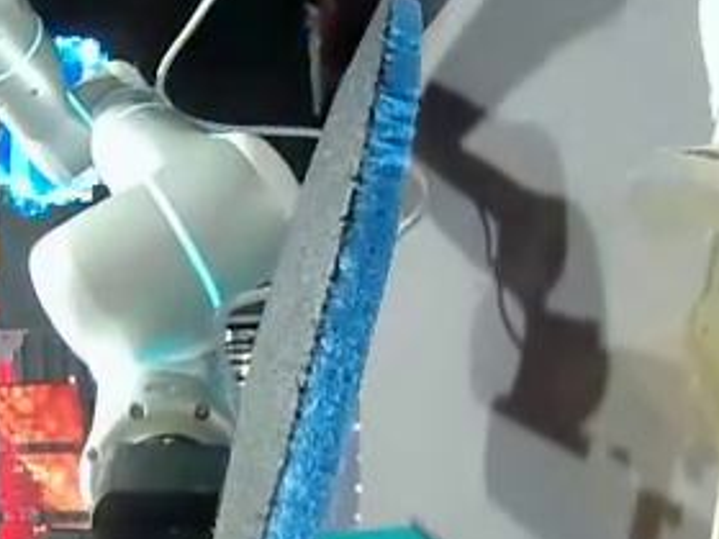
> Estimate the real-world distance between point column 573, row 453 and point column 597, row 437. Report lengths in mm.
About 32 mm
> Can you tell me which is farther away, point column 597, row 437 or point column 699, row 309?
Point column 597, row 437
> I need to know: is point column 396, row 458 over 950 mm from the camera?
Nope
